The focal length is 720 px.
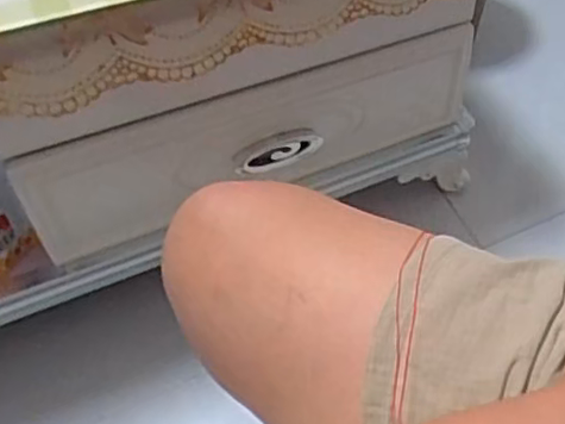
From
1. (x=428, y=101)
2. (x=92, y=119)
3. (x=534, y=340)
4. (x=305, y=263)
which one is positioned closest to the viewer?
(x=534, y=340)

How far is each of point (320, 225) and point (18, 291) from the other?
0.562 meters

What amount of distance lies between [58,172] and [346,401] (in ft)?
1.611

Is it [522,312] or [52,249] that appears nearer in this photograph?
[522,312]

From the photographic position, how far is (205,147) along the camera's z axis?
86.5 cm

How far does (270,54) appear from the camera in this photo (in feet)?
2.489

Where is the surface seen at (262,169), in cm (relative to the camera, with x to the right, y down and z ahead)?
(-2.3, -5.3, 89.5)

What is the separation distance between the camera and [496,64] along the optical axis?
1.386 m

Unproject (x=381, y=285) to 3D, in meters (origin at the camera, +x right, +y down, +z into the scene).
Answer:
(0.062, 0.045, 0.449)

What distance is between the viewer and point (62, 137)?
2.551ft

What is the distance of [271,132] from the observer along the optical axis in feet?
2.926

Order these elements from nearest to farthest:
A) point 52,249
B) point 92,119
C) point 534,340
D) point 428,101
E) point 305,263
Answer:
point 534,340
point 305,263
point 92,119
point 52,249
point 428,101

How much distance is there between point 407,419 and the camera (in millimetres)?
411

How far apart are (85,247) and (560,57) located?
1.039m

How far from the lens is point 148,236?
94.0 cm

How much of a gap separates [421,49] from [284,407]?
56.0cm

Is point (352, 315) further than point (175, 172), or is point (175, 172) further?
point (175, 172)

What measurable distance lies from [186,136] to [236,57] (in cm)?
13.4

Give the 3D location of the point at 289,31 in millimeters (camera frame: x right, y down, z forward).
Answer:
(7, -186, 733)

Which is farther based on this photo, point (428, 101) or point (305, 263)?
point (428, 101)

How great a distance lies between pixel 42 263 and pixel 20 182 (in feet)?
0.474

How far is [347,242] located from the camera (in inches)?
18.33

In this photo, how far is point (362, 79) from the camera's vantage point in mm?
879
